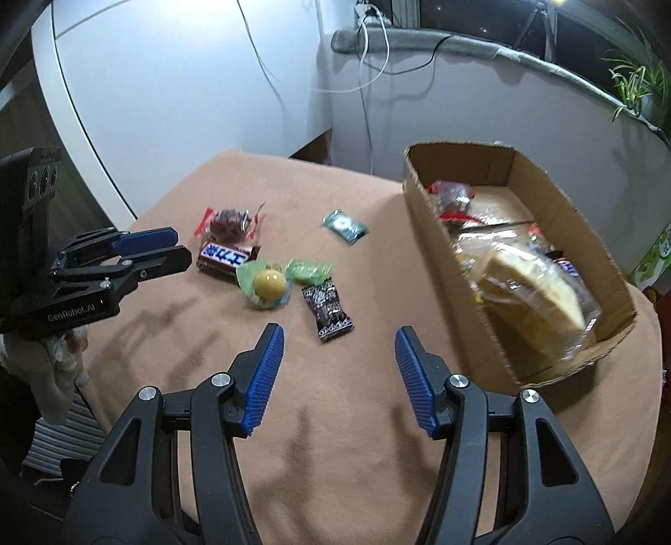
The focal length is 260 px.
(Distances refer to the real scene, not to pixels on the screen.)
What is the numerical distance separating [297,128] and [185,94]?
0.347 m

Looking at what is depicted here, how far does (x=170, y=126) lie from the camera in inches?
13.27

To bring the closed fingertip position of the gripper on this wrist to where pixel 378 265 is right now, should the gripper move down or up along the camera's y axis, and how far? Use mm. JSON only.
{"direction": "up", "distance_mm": 36}

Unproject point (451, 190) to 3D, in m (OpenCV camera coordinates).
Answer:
(0.113, -0.074, 0.233)

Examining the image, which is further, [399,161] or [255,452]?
[399,161]

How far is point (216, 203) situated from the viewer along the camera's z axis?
1.089ft

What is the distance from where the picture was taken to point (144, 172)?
332mm

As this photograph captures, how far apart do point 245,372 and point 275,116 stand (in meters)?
0.620

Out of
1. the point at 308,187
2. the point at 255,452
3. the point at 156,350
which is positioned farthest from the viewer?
the point at 308,187

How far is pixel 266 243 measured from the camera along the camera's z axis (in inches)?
10.68

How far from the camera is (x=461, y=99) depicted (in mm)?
473

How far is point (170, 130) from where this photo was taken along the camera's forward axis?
34.2 centimetres

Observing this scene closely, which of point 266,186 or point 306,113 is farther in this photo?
point 306,113

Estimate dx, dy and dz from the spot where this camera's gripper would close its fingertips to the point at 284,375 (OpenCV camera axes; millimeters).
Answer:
(-42, 49, 54)

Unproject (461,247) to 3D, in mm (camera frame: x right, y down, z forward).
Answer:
(123, -17, 236)

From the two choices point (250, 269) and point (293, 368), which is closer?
point (293, 368)

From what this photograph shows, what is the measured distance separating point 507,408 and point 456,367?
4.74 inches

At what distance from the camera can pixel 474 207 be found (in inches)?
10.51

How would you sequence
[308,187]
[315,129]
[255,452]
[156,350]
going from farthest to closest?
1. [315,129]
2. [308,187]
3. [156,350]
4. [255,452]

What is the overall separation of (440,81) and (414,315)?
58.2 centimetres

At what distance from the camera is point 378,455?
13.9 cm

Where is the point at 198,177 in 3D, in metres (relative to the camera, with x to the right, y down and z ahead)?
(-0.245, -0.154, 0.390)

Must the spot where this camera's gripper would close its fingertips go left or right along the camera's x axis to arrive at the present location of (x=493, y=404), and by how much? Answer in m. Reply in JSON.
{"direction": "right", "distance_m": 0.050}

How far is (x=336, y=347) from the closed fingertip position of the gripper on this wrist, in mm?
72

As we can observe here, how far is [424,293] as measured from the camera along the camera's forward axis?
21.5 centimetres

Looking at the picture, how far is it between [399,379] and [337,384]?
0.150ft

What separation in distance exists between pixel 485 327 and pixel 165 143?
511 millimetres
